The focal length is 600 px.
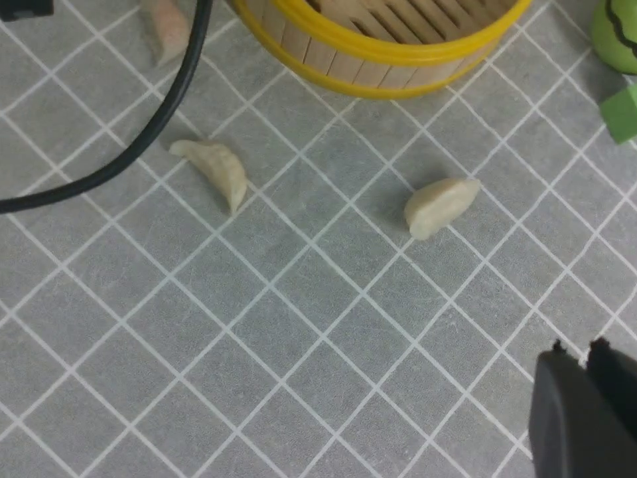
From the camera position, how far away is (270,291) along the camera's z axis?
39.1 centimetres

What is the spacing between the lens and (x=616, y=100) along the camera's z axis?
44.6 cm

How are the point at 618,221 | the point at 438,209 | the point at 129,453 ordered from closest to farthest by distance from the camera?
1. the point at 129,453
2. the point at 438,209
3. the point at 618,221

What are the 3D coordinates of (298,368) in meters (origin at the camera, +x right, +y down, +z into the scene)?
(-0.013, 0.083, 0.385)

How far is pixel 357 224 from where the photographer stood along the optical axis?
0.41 m

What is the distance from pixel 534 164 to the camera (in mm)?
445

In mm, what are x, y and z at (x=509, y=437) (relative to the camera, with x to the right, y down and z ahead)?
(129, 134, 401)

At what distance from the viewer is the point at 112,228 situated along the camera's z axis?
381mm

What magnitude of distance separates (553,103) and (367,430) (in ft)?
0.92

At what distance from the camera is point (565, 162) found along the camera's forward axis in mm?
450

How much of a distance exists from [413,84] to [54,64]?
0.23 meters

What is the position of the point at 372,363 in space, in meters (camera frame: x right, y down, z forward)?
(0.036, 0.082, 0.395)

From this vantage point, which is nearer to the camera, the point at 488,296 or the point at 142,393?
the point at 142,393

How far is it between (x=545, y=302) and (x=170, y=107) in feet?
0.95

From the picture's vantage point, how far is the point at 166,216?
0.39 m

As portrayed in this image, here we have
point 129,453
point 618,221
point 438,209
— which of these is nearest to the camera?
point 129,453

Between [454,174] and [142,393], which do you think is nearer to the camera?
[142,393]

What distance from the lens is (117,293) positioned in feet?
1.23

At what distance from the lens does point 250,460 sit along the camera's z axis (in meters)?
0.37

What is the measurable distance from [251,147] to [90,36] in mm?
125

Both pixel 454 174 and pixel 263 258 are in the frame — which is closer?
pixel 263 258

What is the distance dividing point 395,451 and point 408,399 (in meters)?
0.03

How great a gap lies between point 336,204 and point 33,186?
189mm
